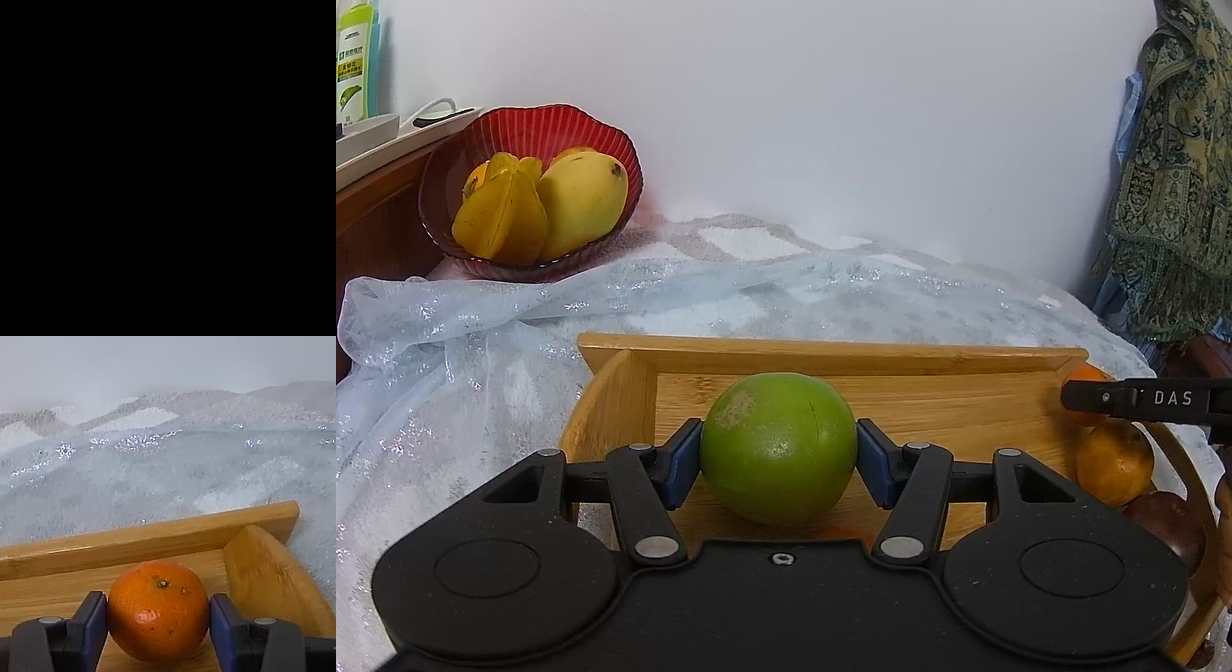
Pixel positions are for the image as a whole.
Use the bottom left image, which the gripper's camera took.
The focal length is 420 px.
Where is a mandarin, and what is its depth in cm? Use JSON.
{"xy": [158, 619], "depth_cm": 13.2}
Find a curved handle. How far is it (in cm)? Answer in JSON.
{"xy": [276, 580], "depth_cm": 17.3}
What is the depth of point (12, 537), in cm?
28.0
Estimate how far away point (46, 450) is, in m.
0.36
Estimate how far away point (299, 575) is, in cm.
16.6
